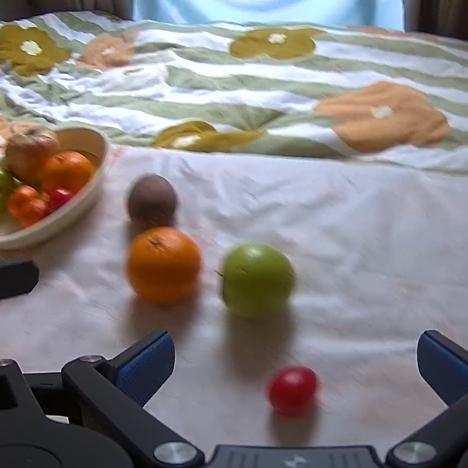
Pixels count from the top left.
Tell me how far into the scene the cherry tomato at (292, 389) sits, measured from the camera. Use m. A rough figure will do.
roughly 0.24 meters

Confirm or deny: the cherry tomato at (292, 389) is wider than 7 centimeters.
no

